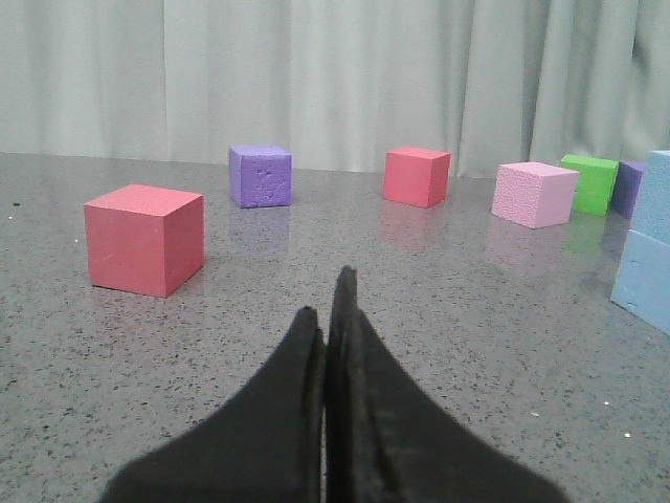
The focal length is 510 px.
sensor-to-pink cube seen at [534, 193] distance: 560 mm
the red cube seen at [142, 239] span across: 83 mm
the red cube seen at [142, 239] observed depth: 352 mm
